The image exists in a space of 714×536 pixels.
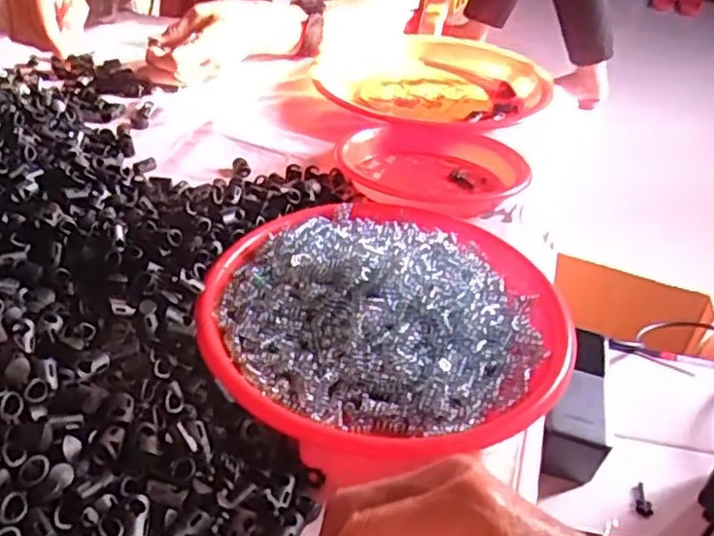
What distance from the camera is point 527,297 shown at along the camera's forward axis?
451 mm

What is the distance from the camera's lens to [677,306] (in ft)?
3.53

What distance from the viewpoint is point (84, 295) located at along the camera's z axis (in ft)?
1.41

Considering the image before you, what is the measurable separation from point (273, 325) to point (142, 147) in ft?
0.98

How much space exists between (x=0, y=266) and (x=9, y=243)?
20 mm

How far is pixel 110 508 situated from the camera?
0.29 metres

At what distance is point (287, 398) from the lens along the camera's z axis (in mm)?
379

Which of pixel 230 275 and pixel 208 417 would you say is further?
pixel 230 275

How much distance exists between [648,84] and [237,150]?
84.00 inches

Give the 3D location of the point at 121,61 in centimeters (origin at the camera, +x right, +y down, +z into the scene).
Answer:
(-28.0, -24.6, 78.4)

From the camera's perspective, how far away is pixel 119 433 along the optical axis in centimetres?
31.9

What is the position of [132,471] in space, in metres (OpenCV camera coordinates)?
(-0.106, 0.096, 0.315)

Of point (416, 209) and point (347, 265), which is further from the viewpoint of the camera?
point (416, 209)

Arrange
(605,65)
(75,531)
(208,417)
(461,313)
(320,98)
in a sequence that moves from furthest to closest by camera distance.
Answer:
(605,65), (320,98), (461,313), (208,417), (75,531)

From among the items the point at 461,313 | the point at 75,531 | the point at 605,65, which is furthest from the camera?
the point at 605,65

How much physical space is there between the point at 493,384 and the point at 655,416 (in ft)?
1.00

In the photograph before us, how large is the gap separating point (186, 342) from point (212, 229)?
109 millimetres

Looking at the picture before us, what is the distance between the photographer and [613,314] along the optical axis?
3.598 ft

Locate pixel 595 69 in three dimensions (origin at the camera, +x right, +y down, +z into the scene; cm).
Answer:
(72.8, -60.8, 209.4)

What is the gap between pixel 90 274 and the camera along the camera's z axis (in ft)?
1.43

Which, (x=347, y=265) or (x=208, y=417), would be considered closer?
(x=208, y=417)

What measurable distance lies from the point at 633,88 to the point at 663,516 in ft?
6.75

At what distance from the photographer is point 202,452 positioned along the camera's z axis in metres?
0.33
